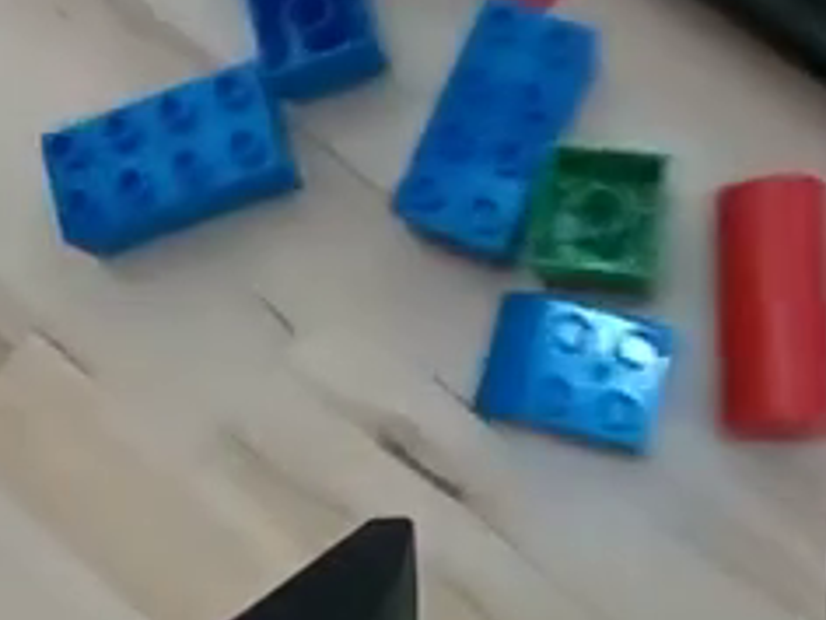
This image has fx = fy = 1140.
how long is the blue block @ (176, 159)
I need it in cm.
6.4 cm

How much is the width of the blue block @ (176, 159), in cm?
3.6 cm

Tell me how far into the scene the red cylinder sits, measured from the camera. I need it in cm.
26.9 cm

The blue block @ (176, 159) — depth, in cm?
29.9 cm

